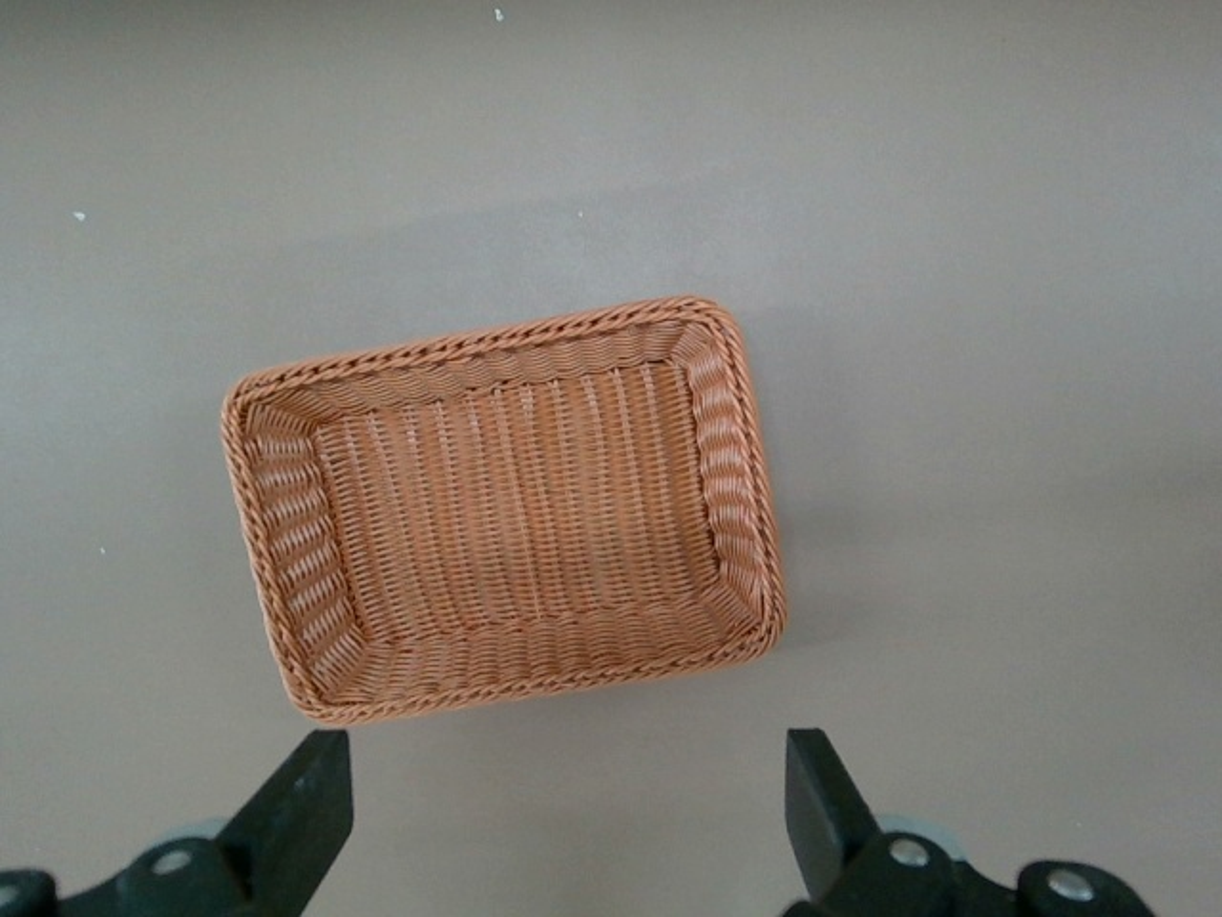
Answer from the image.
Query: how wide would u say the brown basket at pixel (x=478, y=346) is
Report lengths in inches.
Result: It measures about 9.5 in.
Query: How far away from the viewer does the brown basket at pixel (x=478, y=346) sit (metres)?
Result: The camera is 0.472 m from the brown basket at pixel (x=478, y=346).
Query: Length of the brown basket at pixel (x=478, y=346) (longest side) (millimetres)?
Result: Estimated 345 mm.
